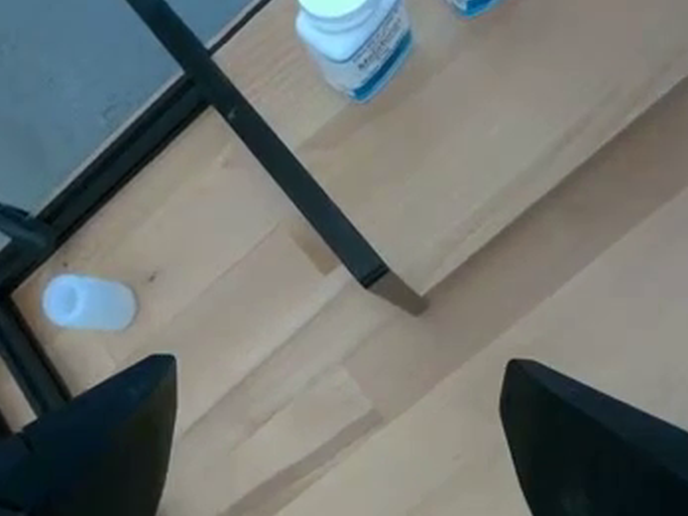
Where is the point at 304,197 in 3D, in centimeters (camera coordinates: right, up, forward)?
(-1.5, 2.1, 22.8)

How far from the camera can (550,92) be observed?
352mm

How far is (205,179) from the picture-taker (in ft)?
1.43

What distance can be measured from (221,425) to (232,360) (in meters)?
0.04

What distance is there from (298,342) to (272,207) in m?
0.09

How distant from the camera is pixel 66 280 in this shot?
381mm

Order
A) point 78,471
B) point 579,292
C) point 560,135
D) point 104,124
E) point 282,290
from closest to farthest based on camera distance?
point 78,471, point 560,135, point 579,292, point 282,290, point 104,124

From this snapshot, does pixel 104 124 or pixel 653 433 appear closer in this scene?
pixel 653 433

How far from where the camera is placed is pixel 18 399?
0.44m

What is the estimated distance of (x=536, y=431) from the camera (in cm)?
9.4

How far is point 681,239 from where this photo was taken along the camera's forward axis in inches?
14.62

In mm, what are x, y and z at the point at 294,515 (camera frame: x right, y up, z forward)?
(-31, -160, 392)

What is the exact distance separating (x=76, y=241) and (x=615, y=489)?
439 millimetres

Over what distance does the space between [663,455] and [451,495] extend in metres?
0.33

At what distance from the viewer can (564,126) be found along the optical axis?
34.8cm

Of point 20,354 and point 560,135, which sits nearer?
point 560,135

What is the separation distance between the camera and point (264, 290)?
41.7 centimetres

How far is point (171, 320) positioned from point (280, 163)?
23.1cm

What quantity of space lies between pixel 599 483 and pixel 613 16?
33.1 centimetres

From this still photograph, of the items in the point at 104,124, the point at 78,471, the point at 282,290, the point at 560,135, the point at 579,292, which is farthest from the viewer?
the point at 104,124

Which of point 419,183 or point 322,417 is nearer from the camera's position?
point 419,183

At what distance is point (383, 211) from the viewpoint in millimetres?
361

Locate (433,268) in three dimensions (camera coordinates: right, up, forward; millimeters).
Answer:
(47, -6, 350)
